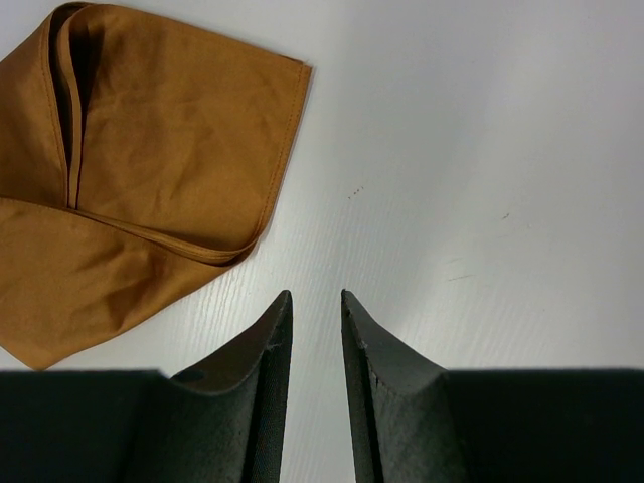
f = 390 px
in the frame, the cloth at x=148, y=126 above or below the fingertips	above
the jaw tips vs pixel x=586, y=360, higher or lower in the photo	higher
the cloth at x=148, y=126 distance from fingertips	239 millimetres
